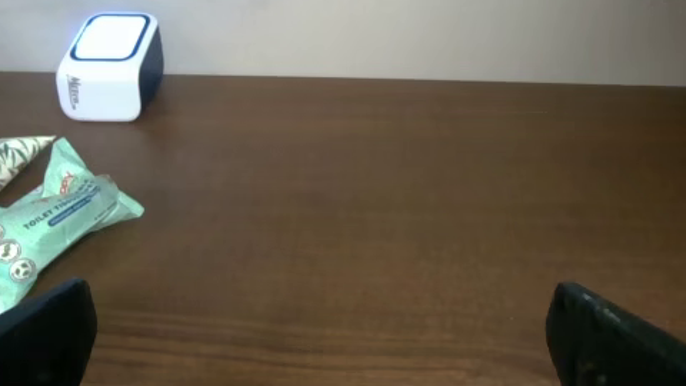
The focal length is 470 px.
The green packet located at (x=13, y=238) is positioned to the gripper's left.
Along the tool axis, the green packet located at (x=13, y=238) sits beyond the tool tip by 16.5 cm.
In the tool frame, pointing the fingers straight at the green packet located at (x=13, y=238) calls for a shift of 19.5 cm left and 11.0 cm down.
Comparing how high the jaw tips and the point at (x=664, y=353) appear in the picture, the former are higher.
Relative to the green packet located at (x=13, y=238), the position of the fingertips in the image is lower.
